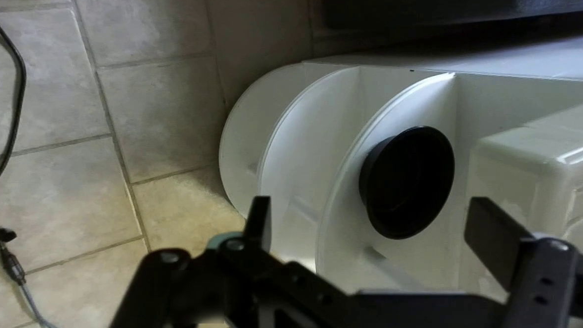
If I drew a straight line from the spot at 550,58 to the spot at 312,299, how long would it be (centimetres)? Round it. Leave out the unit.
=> 74
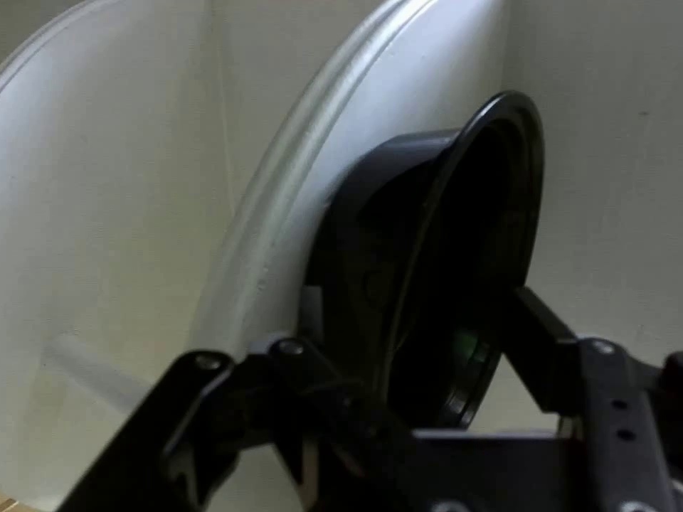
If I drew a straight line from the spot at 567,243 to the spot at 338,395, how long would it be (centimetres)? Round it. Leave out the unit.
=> 30
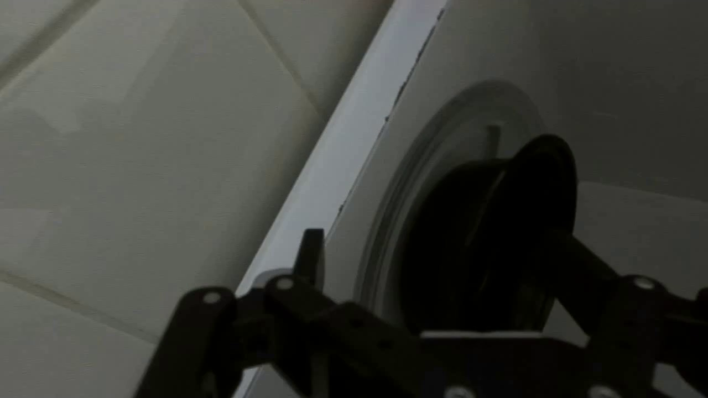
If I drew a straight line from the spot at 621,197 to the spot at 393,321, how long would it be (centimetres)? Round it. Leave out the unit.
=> 34
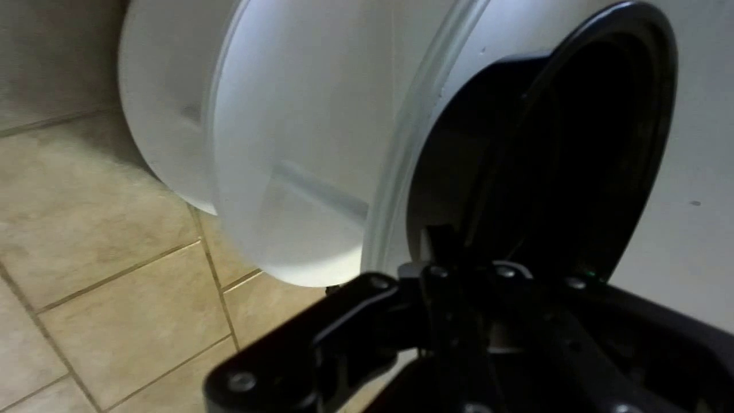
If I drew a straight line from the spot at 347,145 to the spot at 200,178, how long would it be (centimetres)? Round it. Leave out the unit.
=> 29
